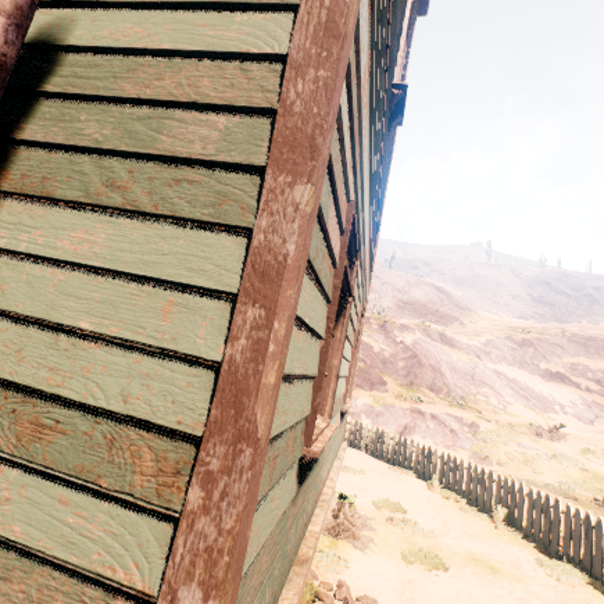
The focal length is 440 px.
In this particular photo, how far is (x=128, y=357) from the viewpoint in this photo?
139cm

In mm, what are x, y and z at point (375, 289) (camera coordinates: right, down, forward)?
(10312, -2154, 65202)

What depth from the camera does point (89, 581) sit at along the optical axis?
131cm

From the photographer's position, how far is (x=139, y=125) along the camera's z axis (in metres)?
1.52

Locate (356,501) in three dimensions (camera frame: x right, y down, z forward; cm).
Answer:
(100, 383, 926)

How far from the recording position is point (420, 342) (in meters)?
34.1

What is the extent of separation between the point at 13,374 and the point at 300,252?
1.03 metres

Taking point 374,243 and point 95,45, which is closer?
point 95,45

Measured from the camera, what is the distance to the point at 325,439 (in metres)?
3.01

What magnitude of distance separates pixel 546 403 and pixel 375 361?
12640 mm

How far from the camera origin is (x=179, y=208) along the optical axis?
1.44m

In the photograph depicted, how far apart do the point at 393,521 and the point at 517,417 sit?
885 inches

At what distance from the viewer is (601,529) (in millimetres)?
8083

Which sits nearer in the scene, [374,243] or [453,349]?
[374,243]

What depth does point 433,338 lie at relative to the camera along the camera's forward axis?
1473 inches

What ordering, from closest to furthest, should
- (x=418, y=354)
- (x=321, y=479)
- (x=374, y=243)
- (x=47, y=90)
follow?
(x=47, y=90), (x=321, y=479), (x=374, y=243), (x=418, y=354)

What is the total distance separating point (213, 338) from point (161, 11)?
130 centimetres

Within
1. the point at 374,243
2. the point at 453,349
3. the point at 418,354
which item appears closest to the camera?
the point at 374,243

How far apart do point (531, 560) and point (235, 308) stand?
9.19 m

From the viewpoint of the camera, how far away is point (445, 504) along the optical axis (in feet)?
35.8

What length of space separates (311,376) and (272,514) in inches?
27.7

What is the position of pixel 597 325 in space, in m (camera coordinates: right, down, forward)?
(41.87, 2.85, 67.95)

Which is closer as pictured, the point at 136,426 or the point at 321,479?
the point at 136,426
